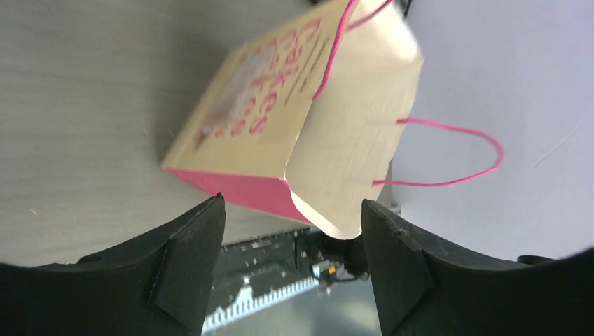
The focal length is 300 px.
### how much do we shift the wrist sideways to center the fingers on the bag at (236, 155)
A: left: 5.1 centimeters
B: right: 5.1 centimeters
A

### How far does the TCP still need to travel forward to reach the level of the bag at (236, 155)?
A: 1.9 centimeters
B: 3.3 centimeters
C: 5.7 centimeters
D: 10.0 centimeters
D

